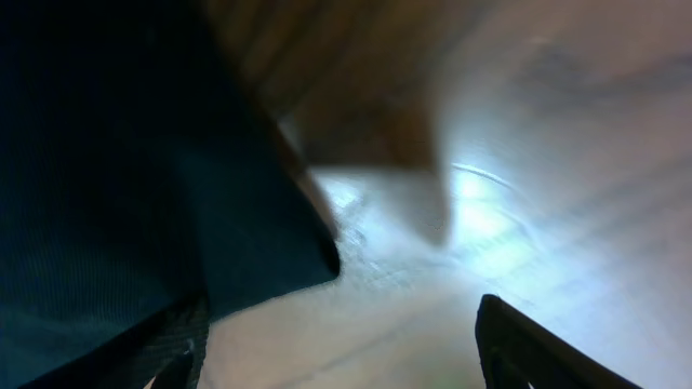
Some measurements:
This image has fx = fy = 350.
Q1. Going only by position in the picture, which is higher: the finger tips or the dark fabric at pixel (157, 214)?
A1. the dark fabric at pixel (157, 214)

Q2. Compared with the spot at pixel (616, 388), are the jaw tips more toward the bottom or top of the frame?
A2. top

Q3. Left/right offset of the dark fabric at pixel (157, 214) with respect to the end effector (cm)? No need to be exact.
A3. left 5

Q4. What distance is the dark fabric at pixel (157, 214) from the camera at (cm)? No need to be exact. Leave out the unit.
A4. 10

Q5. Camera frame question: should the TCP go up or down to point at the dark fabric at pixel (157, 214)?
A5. up

